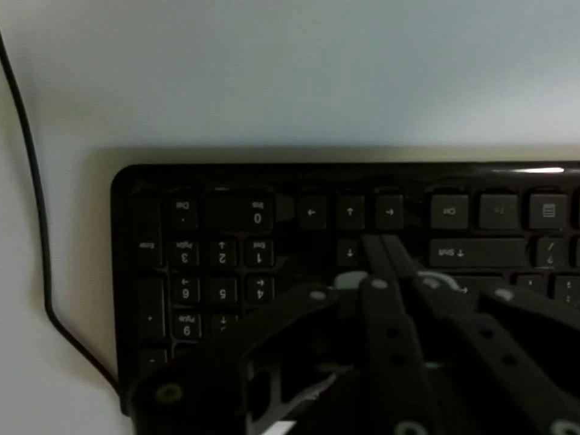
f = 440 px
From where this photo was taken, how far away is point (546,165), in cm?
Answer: Approx. 21.7 cm.
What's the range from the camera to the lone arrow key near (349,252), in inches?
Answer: Approx. 8.7 in.
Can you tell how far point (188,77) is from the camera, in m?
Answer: Approx. 0.228 m.
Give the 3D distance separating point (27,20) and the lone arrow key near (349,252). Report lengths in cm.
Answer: Approx. 20.0 cm.
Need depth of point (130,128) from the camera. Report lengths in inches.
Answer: Approx. 9.2 in.
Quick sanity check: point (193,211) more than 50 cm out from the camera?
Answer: No.
